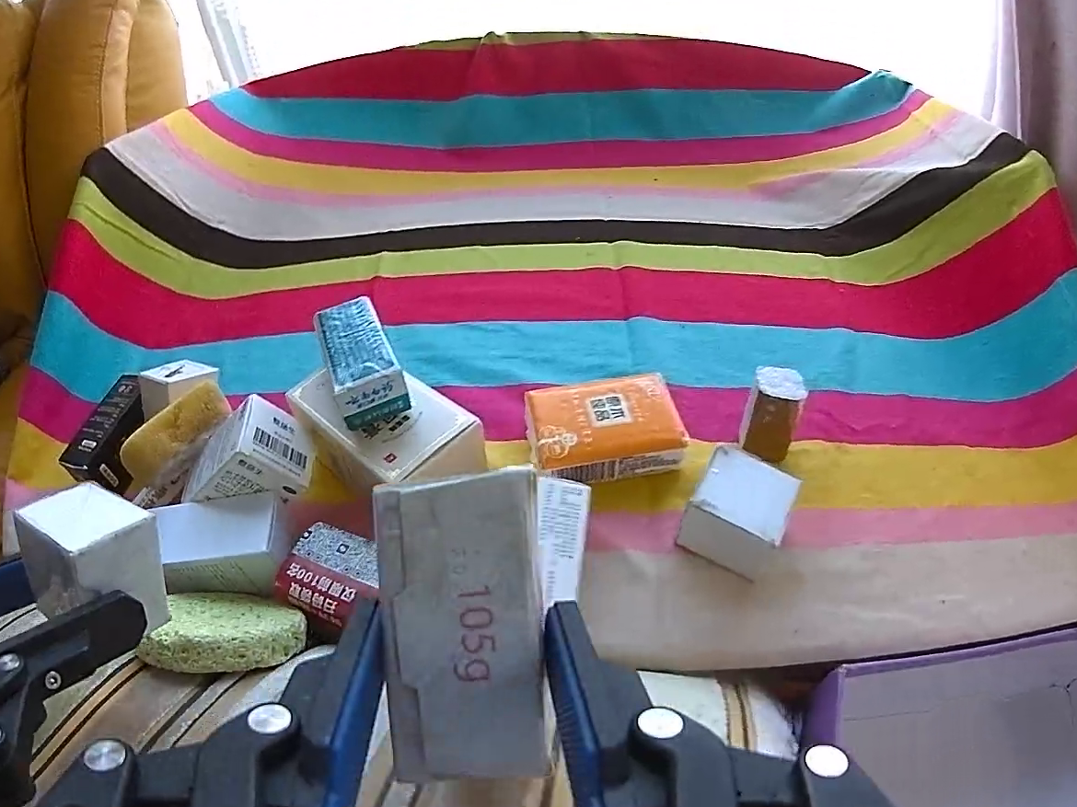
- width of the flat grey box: 0.032 metres
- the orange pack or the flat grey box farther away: The orange pack
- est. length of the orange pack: 0.076 metres
